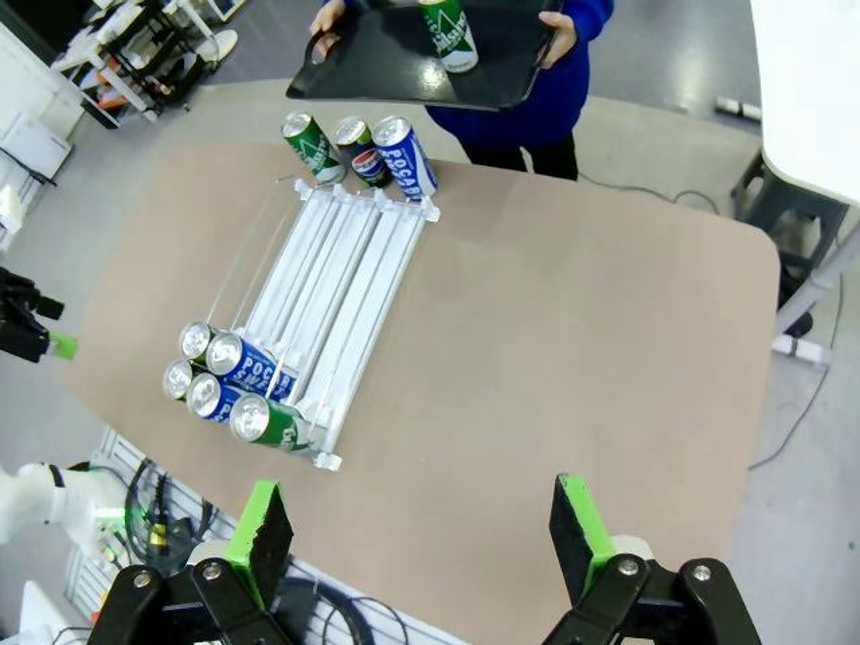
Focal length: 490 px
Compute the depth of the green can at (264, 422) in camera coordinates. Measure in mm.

Estimated at 482 millimetres.

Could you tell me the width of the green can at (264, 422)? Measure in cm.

Approximately 4.8 centimetres.

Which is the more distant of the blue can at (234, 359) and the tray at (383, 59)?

The tray, by depth.

